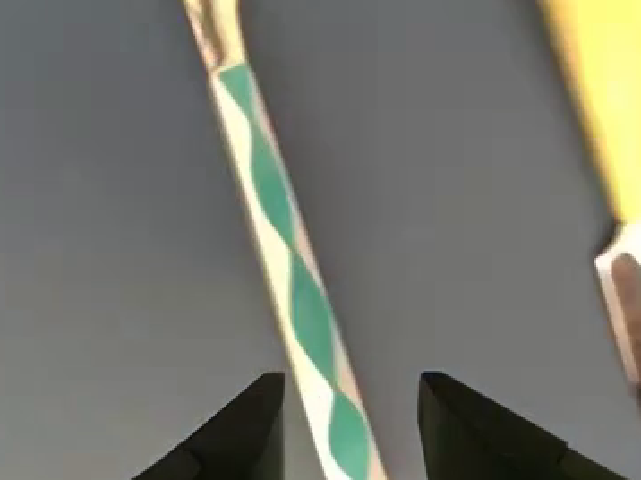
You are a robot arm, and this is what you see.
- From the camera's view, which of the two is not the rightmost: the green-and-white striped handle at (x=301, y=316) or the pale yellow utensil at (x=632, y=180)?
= the green-and-white striped handle
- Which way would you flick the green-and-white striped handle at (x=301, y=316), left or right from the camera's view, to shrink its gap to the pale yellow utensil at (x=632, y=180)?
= right
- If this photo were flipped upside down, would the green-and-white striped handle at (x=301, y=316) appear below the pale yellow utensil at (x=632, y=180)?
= no
